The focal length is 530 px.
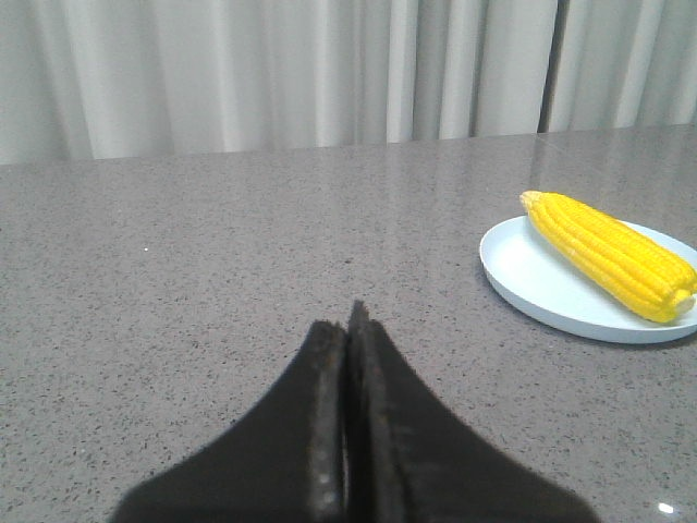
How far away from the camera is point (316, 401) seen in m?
0.083

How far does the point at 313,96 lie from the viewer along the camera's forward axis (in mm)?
753

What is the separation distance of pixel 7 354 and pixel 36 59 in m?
0.466

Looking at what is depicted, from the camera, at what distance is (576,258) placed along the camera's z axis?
17.10 inches

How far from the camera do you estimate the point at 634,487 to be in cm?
27.3

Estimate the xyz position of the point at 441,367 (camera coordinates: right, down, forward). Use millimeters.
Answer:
(61, 86, 353)

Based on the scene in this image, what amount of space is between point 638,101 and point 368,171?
0.481m

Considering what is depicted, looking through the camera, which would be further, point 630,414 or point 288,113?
point 288,113

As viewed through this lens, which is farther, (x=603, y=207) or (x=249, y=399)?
(x=603, y=207)

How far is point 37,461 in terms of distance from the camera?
0.290 meters

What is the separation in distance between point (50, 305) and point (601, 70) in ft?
2.643

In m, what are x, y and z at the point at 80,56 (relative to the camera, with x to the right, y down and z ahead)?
(-0.334, -0.225, 0.669)

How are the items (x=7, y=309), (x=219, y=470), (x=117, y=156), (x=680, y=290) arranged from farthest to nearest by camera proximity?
1. (x=117, y=156)
2. (x=7, y=309)
3. (x=680, y=290)
4. (x=219, y=470)

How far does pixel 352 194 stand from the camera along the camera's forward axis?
61.4 cm

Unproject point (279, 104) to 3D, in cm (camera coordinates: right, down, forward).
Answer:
(-10.0, -18.9, 76.1)

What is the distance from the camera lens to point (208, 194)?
618 mm

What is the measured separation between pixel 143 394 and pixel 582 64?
762mm

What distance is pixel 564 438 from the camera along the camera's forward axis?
0.988 feet

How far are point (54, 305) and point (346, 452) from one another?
392 mm

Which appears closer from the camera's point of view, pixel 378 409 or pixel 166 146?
pixel 378 409

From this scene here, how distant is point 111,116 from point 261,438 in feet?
2.375

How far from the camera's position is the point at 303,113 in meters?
0.767

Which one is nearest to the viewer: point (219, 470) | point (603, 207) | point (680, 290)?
point (219, 470)
